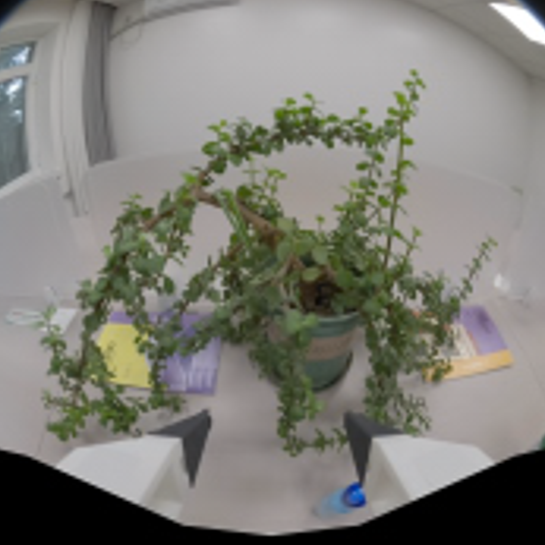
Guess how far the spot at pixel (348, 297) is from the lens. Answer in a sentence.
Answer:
That's 26.7 centimetres.
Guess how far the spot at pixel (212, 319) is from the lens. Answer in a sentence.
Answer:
That's 27.3 centimetres.
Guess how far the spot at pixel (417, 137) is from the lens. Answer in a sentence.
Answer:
That's 158.9 centimetres.
